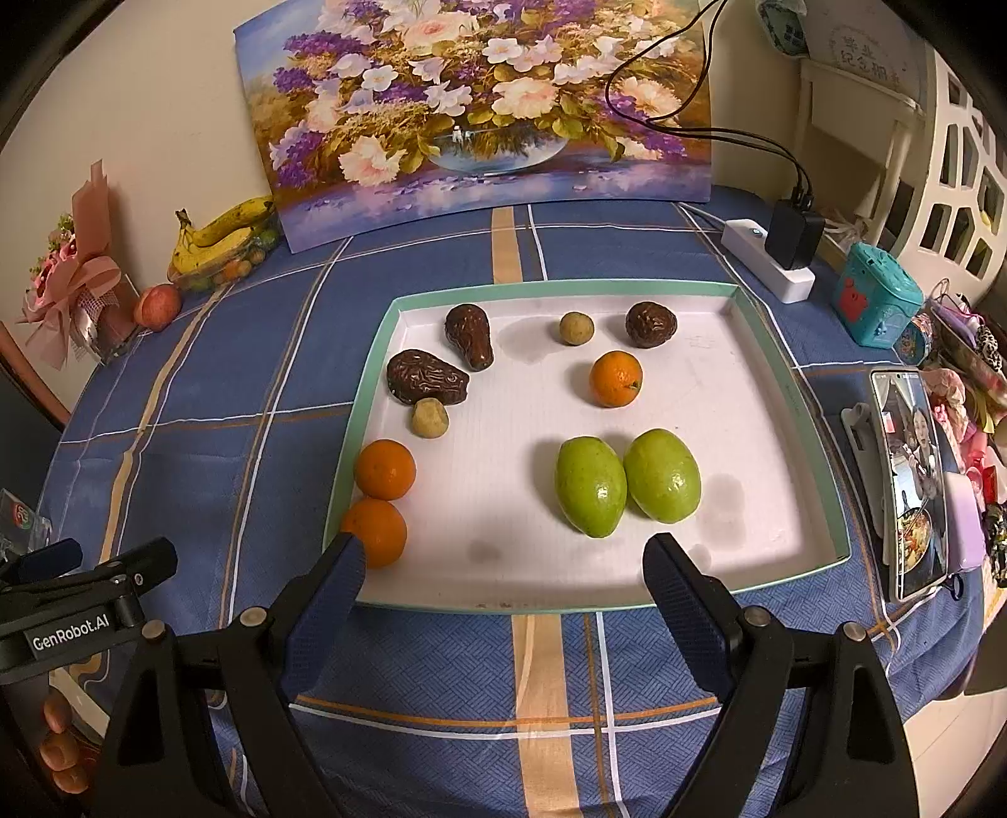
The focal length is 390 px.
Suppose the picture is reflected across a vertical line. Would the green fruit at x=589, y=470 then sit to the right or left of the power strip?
Right.

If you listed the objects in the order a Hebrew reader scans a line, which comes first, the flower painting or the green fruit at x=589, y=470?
The green fruit.

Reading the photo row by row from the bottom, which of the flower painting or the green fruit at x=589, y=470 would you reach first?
The green fruit.

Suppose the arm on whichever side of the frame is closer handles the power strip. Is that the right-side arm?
Yes.

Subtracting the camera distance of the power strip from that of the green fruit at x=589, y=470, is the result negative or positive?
Negative.

